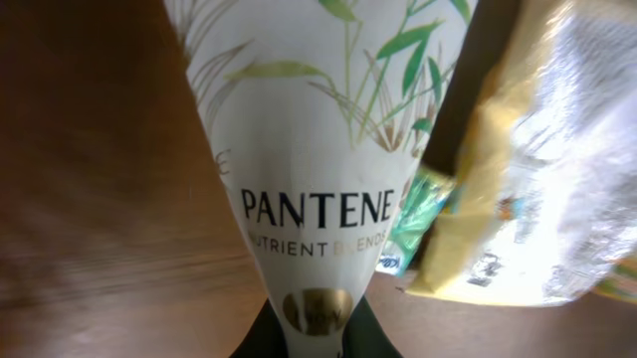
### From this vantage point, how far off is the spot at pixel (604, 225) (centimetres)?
18.7 centimetres

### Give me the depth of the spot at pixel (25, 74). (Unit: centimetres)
15.8 centimetres

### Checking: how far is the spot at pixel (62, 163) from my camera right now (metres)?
0.174 metres

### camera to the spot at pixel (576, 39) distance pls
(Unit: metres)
0.157 metres

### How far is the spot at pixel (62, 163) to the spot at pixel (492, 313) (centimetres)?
32.0 centimetres

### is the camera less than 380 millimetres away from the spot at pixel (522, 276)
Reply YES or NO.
YES

